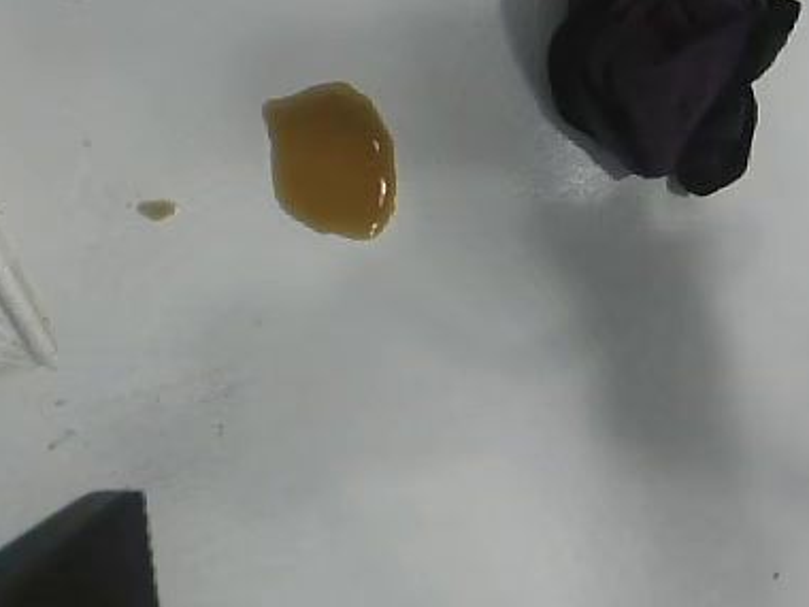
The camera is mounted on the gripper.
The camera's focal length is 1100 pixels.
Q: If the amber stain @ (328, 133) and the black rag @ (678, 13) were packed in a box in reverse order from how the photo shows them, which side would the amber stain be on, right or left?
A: Right.
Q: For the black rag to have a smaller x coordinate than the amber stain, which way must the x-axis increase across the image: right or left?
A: Left.
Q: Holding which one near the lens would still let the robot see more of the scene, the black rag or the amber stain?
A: The amber stain.
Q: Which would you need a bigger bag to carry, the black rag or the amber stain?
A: The black rag.
